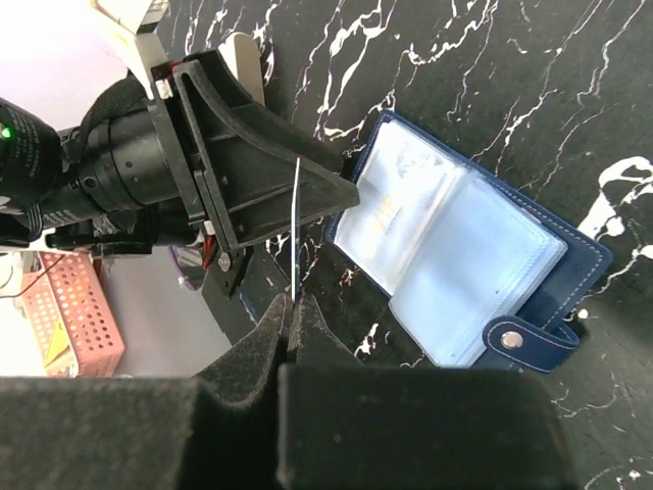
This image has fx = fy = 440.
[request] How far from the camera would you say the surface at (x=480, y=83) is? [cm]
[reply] About 24.7 cm.
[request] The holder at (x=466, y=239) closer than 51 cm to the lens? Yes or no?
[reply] Yes.
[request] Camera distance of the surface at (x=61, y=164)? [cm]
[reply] About 24.4 cm.
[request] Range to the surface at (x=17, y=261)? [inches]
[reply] About 42.8 in.
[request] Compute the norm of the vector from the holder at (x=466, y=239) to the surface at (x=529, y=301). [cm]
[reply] About 4.4 cm.
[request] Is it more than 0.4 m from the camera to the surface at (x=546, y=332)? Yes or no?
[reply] No.
